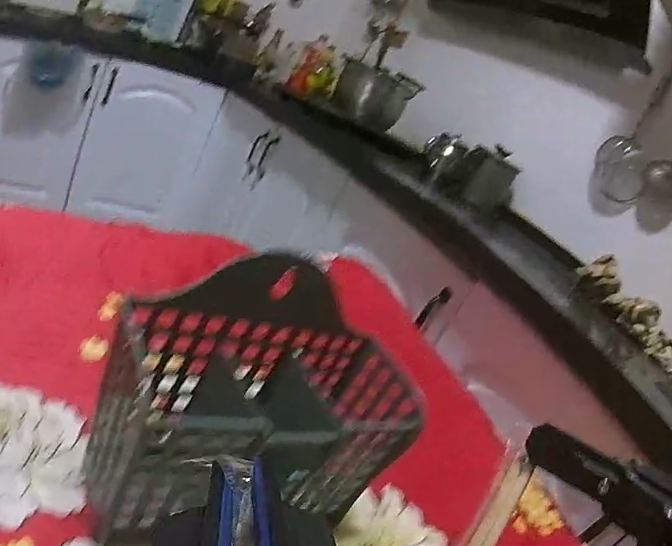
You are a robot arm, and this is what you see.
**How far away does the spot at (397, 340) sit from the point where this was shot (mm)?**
about 619 millimeters

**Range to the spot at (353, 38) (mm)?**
about 2032 millimeters

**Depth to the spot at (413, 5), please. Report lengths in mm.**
about 1788 millimeters

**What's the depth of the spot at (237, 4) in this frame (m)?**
about 1.852 meters

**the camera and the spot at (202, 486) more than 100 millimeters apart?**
yes

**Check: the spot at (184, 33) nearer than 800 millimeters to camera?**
no

